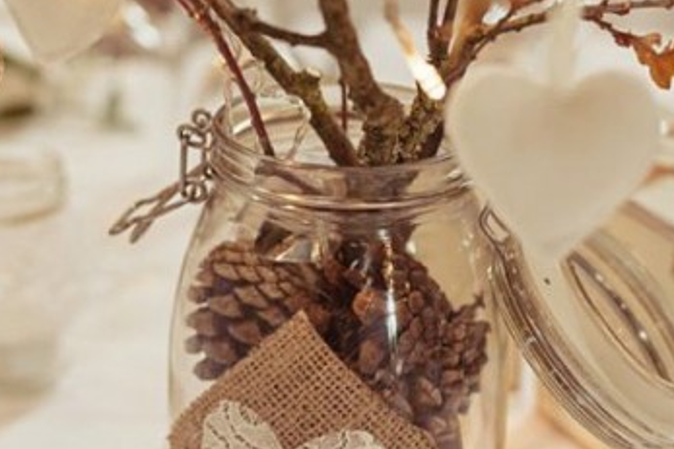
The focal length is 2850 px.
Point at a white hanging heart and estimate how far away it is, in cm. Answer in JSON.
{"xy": [552, 150], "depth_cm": 76.8}
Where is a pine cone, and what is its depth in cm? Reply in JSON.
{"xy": [247, 304], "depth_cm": 90.9}
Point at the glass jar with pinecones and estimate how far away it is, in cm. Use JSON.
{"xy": [333, 395], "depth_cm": 89.0}
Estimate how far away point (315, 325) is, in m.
0.896
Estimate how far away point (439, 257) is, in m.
0.913
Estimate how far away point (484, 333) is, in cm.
92.2
